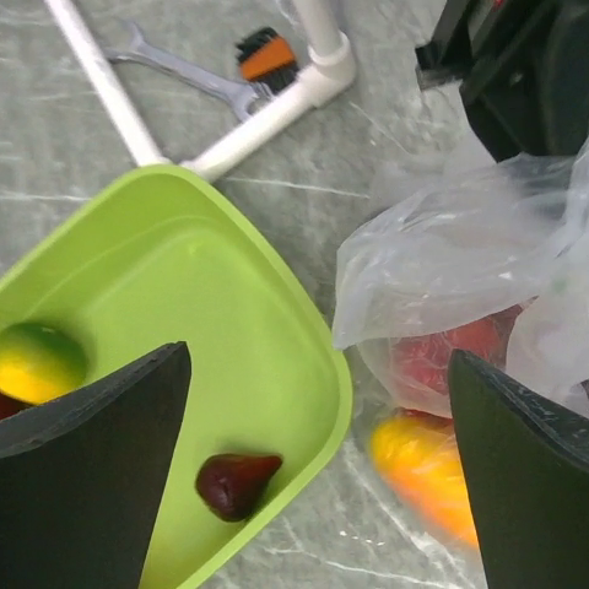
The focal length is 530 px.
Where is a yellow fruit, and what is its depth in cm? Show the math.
Location: (36, 362)
Edges: (24, 400), (48, 328)
Size in the image = √((48 − 24)² + (400 − 328)²) = 76 px
Physical size ≈ 6.1 cm
Depth = focal length × physical size / size in the image = 530 × 6.1 / 76 = 42.5 cm
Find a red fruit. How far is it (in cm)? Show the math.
Location: (234, 475)
Edges: (205, 461), (261, 494)
Size in the image = √((261 − 205)² + (494 − 461)²) = 65 px
Physical size ≈ 4.8 cm
Depth = focal length × physical size / size in the image = 530 × 4.8 / 65 = 39.1 cm
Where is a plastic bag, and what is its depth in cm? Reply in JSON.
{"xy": [476, 273], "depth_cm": 18.6}
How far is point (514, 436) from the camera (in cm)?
9.3
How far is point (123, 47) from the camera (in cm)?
54.3
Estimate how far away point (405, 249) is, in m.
0.181
